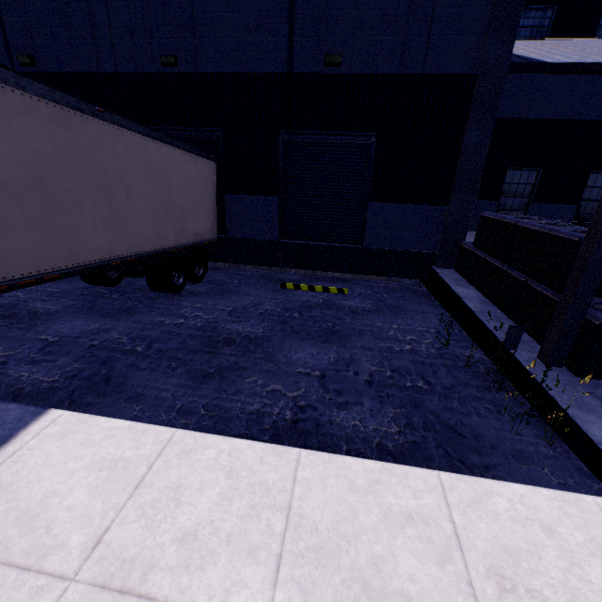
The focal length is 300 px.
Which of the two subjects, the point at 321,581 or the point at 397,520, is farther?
the point at 397,520

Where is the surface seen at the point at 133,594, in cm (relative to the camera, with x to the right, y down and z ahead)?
(-102, 179, 183)

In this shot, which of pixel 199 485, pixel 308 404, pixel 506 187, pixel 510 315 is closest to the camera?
pixel 199 485

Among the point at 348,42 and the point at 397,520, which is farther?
the point at 348,42

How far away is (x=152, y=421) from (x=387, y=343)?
4485mm

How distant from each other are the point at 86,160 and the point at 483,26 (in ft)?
33.2

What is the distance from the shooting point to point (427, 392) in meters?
4.71

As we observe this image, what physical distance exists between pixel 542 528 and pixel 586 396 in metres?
2.85

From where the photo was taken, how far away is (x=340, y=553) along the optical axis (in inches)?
81.9

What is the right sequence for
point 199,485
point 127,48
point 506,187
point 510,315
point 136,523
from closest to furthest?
point 136,523
point 199,485
point 510,315
point 127,48
point 506,187

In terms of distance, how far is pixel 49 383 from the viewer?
4.42 meters

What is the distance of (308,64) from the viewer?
28.8 ft

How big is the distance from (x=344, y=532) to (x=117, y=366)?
436cm

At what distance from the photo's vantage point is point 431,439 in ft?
12.3

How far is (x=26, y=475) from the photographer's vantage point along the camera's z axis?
2502 millimetres

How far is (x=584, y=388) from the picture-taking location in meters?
4.32

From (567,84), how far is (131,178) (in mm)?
17327

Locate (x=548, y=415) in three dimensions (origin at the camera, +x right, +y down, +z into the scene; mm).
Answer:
(3118, 1438, 3787)

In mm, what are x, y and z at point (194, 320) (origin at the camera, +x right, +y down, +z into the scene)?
(-2454, 443, 6918)

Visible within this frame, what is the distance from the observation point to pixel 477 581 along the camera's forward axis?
197 cm

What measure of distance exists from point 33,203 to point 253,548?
527 cm

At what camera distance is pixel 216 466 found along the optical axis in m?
2.66

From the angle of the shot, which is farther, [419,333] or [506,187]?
[506,187]
